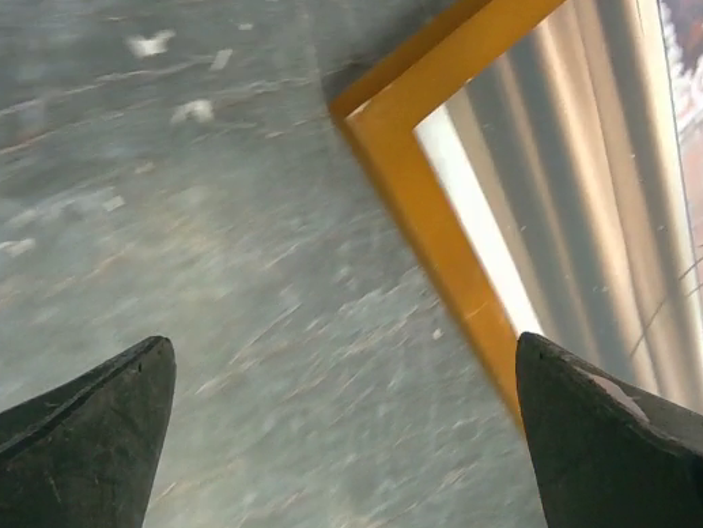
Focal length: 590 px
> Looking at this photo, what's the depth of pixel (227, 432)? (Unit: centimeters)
25.5 cm
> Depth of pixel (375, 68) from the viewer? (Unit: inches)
8.6 in
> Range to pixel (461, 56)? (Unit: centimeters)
22.5 cm
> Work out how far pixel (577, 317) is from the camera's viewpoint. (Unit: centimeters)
33.3 cm
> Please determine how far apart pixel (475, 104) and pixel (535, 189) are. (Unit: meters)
0.060 m
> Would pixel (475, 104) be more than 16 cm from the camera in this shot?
yes
